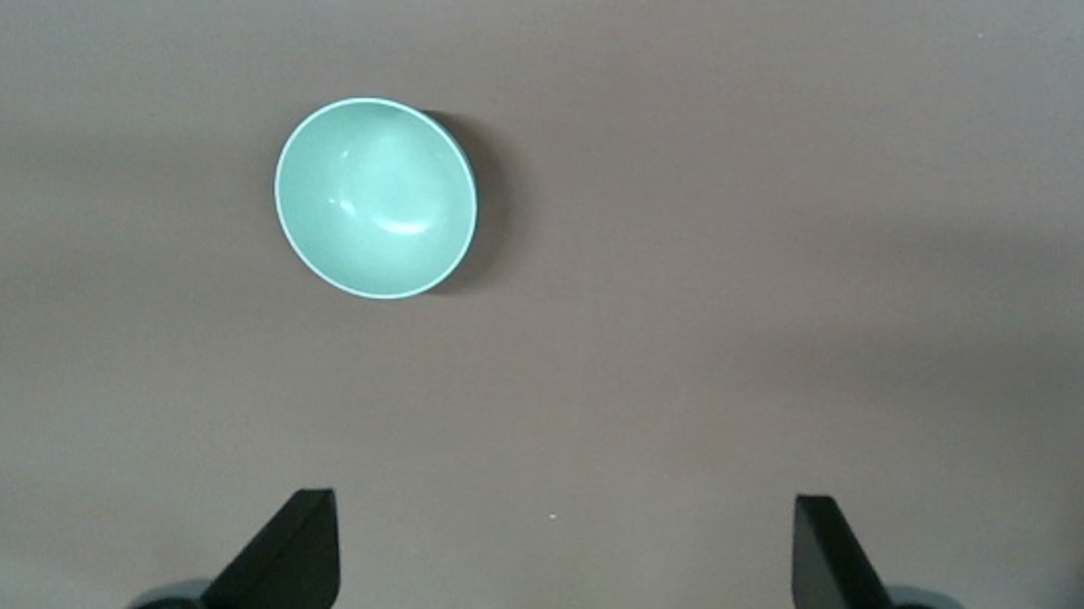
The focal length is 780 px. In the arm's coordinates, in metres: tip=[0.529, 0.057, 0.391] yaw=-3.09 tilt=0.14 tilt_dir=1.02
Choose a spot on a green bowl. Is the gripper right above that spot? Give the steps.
Green bowl: at (375, 187)
Going straight down, the gripper lands at: (648, 184)
Error right in the image: about -0.195 m
Error up in the image: about -0.001 m
Image right, in the arm's axes = (cos(yaw), sin(yaw)) = (cos(-3.09), sin(-3.09)) = (-0.999, -0.052)
Image up, in the arm's axes = (-sin(yaw), cos(yaw)) = (0.052, -0.999)
Move = error right * image right + error up * image up = -0.195 * (-0.999, -0.052) + (-0.001) * (0.052, -0.999) = (0.195, 0.011) m
New position = tip + move = (0.529, 0.057) + (0.195, 0.011) = (0.724, 0.068) m
Distance to move = sqrt(0.195^2 + 0.011^2) = 0.195 m
Lined up (within 0.02 m)? 0.195 >= 0.02, so no
